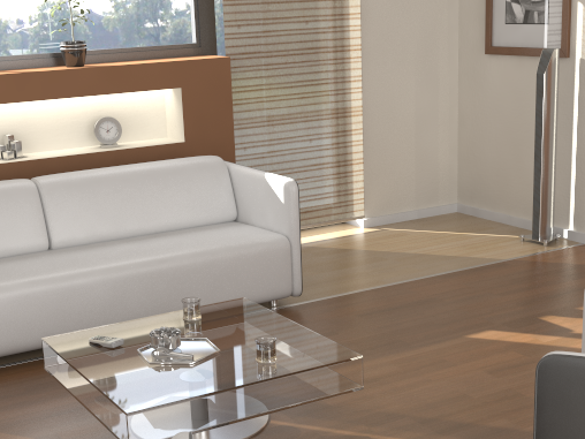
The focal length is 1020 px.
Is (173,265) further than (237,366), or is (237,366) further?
(173,265)

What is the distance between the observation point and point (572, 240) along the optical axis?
6349 mm

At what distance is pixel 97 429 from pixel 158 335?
448mm

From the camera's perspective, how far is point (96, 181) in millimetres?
5221

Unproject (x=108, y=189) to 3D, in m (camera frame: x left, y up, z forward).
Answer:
(0.94, 0.15, 5.23)

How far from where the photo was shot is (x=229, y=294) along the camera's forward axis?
497 centimetres

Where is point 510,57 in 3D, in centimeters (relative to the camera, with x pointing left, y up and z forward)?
(-140, 104, 665)

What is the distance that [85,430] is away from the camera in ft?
12.5

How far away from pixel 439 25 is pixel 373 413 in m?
3.77

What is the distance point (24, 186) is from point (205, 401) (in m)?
2.17

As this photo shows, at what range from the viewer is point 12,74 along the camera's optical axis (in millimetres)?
5459

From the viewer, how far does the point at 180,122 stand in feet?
19.9

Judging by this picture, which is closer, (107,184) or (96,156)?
(107,184)

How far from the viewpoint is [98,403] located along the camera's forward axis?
3.58 m

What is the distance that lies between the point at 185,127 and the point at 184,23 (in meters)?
0.70

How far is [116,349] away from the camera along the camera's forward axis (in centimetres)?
378

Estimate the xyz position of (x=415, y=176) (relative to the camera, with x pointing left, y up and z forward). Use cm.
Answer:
(-84, 29, 707)

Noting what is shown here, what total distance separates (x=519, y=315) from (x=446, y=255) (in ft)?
3.96

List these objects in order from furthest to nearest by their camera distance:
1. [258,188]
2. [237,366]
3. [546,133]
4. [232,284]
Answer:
[546,133]
[258,188]
[232,284]
[237,366]

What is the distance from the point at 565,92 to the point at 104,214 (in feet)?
9.59

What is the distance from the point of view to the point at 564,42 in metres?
6.19

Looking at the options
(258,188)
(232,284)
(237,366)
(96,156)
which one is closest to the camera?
(237,366)
